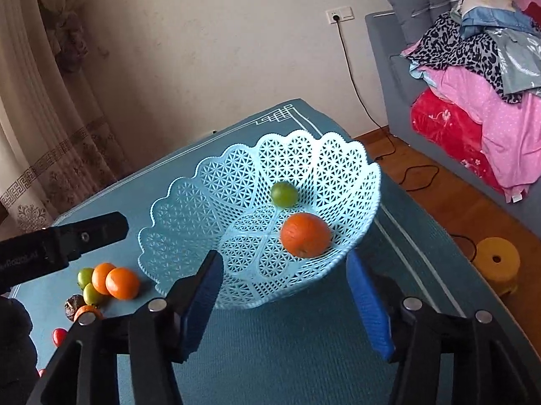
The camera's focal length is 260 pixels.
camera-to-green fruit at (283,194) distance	0.25 meters.
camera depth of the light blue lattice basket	0.29 meters.
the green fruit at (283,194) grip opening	0.03 meters.
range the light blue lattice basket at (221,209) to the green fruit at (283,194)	0.08 meters.
